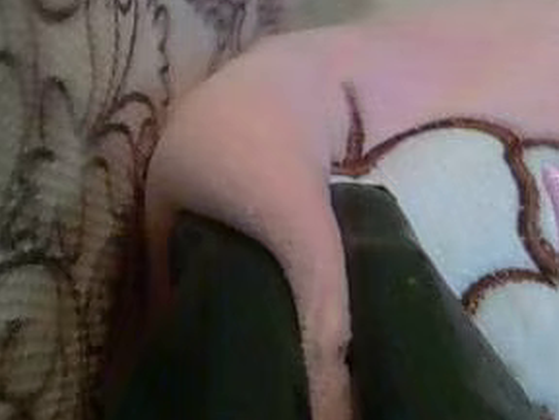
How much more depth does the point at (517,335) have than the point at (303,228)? The point at (517,335) is 2.0 centimetres farther back.
